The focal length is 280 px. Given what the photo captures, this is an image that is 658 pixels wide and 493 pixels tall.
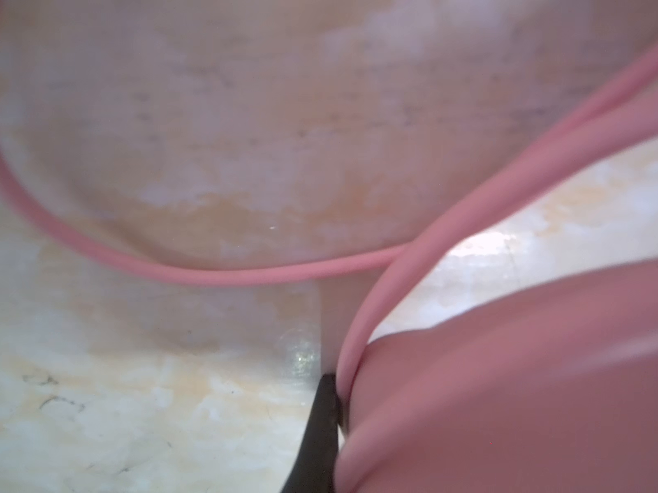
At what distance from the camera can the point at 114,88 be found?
5.4 centimetres

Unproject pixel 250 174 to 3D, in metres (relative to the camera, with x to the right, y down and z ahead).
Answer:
(-0.017, -0.015, 0.062)

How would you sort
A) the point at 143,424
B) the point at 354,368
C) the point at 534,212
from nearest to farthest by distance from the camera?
the point at 534,212 < the point at 354,368 < the point at 143,424

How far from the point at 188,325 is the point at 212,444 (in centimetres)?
6.4

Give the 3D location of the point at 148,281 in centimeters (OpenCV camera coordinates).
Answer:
(-4.8, 0.9, 7.7)

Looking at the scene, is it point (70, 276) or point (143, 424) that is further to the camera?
point (143, 424)

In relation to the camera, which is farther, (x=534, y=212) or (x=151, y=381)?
(x=151, y=381)

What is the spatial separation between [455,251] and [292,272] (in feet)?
0.14

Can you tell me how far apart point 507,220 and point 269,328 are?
0.234ft

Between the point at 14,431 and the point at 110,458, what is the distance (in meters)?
0.03

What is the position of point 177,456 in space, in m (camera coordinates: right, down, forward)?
(-0.064, 0.084, 0.125)

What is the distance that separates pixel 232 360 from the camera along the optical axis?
0.09 m

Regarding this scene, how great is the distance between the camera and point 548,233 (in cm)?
6.8

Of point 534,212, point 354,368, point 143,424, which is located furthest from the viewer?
point 143,424

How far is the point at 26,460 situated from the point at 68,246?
0.12 m

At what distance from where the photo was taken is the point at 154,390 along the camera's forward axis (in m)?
0.10

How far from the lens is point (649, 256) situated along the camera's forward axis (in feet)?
0.23

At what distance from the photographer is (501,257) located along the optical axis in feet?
0.24

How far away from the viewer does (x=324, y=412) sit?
0.256 feet

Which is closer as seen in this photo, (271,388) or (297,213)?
(297,213)

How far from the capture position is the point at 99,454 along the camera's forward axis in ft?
0.41

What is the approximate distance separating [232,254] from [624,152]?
9.4cm

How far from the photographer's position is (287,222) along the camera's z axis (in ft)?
0.22
